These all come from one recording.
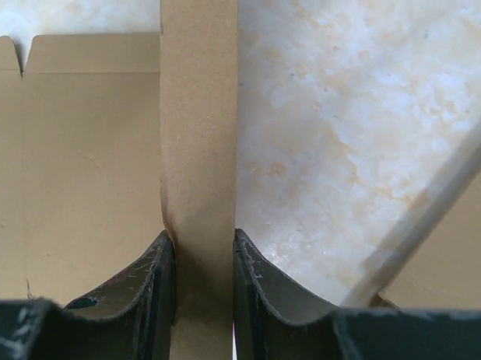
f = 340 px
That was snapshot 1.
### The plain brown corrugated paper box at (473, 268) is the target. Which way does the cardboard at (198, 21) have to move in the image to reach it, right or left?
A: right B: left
A: right

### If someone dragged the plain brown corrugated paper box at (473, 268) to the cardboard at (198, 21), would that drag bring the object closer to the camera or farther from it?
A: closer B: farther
A: closer

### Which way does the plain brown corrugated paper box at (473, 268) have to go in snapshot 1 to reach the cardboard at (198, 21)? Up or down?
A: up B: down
A: up

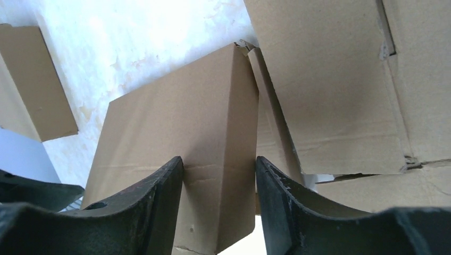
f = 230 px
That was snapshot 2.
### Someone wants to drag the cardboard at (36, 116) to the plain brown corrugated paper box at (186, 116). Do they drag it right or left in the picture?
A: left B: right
B: right

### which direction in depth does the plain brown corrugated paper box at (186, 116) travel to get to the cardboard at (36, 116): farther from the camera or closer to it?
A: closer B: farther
B: farther

